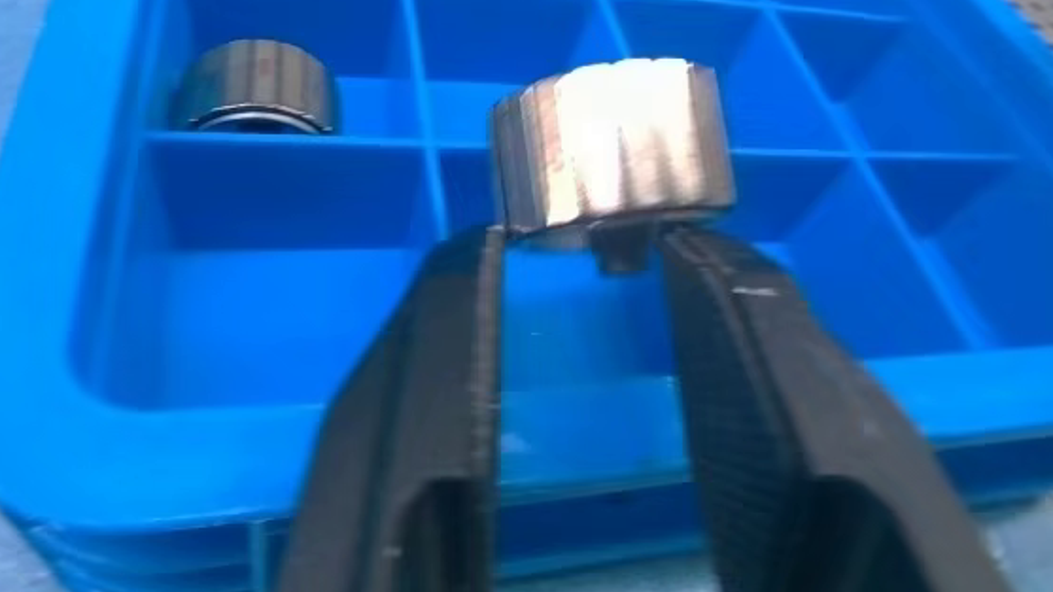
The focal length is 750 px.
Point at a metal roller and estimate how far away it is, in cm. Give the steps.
Pixel: (615, 146)
Endpoints: (494, 187), (727, 148)
Size in pixels = sqrt((727 - 494)**2 + (187 - 148)**2) = 236 px
Physical size ~ 3.2 cm
Depth = focal length * physical size / size in pixels = 750 * 3.2 / 236 = 10.2 cm
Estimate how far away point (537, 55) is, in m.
0.195
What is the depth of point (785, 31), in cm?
19.2
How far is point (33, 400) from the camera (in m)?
0.077
